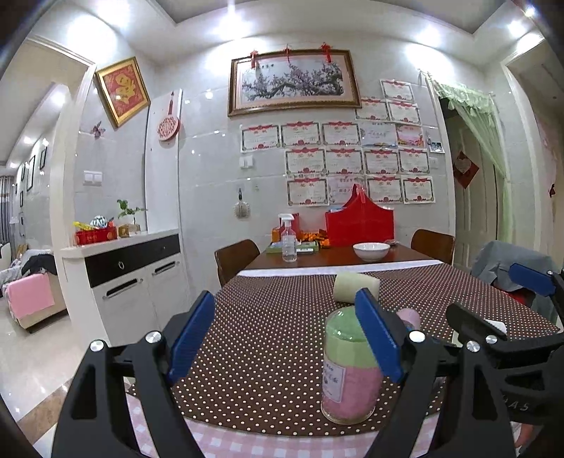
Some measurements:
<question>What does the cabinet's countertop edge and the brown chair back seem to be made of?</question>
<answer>The chair back looks like wood, and the countertop edge looks like a smooth, hard white material.</answer>
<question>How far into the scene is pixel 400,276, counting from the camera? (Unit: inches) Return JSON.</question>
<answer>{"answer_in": 25.0}</answer>
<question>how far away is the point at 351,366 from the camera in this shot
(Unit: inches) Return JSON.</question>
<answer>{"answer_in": 6.4}</answer>
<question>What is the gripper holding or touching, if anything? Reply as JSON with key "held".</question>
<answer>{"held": null}</answer>
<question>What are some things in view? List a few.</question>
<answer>table, chairs, white bowl, spray bottle, framed pictures, certificates</answer>
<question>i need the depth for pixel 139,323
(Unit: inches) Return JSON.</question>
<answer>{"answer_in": 38.2}</answer>
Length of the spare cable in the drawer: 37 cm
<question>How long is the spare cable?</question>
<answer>37 cm</answer>
